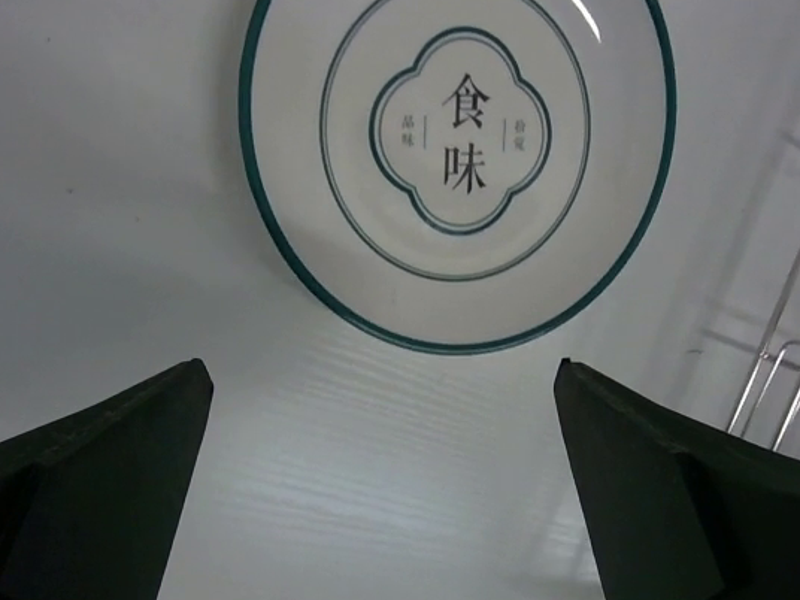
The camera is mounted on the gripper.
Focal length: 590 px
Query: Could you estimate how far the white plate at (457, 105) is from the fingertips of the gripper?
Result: 12.6 centimetres
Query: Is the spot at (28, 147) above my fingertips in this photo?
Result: yes
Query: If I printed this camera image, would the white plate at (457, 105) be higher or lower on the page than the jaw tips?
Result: higher
